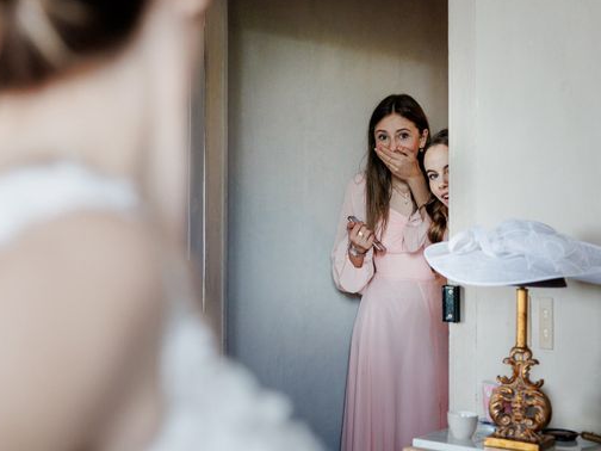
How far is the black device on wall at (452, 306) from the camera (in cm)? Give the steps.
Edge pixels: (451, 284), (451, 323)
Actual size ≈ 10.2 cm
Size in the image = 323 - 284 = 39 px
Focal length ≈ 1080 px
Distance = focal length · actual size / size in the image = 1080 · 10.2 / 39 = 282.5 cm
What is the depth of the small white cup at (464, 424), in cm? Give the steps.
Edge pixels: (447, 421), (478, 421)
Actual size ≈ 7.6 cm
Size in the image = 478 - 447 = 31 px
Distance = focal length · actual size / size in the image = 1080 · 7.6 / 31 = 264.8 cm
